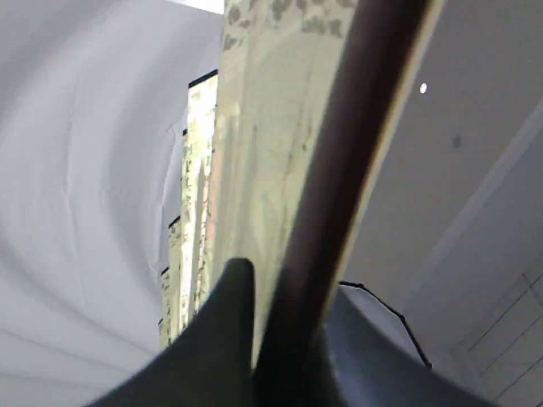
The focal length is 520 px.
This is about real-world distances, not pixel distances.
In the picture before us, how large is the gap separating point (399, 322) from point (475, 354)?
3.098 m

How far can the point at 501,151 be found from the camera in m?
3.406

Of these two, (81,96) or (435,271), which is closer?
(81,96)

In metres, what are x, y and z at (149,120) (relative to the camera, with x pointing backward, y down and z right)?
(-1.435, -0.228, -0.336)

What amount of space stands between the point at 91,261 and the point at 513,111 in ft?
8.541

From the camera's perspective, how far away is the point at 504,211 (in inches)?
151.59

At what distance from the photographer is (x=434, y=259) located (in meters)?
4.103

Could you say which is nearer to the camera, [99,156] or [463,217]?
[99,156]

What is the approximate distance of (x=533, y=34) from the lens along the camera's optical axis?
2.831 meters

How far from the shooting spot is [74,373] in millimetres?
2311

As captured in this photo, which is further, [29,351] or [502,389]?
[502,389]

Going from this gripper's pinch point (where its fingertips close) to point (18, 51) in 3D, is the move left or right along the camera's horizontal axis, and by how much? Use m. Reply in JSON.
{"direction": "left", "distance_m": 0.579}

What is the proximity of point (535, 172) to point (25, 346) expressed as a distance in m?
3.261

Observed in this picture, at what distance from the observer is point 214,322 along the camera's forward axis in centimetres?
8.7

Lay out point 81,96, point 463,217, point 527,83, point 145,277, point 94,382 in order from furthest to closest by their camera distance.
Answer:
point 463,217, point 527,83, point 94,382, point 145,277, point 81,96

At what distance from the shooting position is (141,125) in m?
1.441

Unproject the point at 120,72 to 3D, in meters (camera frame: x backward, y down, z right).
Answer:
(-1.303, -0.329, -0.379)

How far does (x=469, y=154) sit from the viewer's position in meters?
3.385

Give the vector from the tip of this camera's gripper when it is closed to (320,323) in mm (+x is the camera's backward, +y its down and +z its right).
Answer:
(35, -10, 7)

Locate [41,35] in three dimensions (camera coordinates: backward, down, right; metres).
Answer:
(-1.176, -0.380, -0.520)

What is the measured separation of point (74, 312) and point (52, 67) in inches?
43.21

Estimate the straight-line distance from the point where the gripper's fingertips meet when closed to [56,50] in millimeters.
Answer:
1263

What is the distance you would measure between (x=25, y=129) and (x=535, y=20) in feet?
8.566

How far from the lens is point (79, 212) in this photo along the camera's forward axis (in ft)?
5.374

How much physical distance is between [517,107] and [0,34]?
9.493 feet

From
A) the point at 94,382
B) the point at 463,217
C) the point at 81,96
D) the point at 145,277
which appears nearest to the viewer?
the point at 81,96

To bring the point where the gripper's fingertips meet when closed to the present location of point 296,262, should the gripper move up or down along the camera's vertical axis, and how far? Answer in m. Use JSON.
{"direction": "up", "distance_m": 0.020}
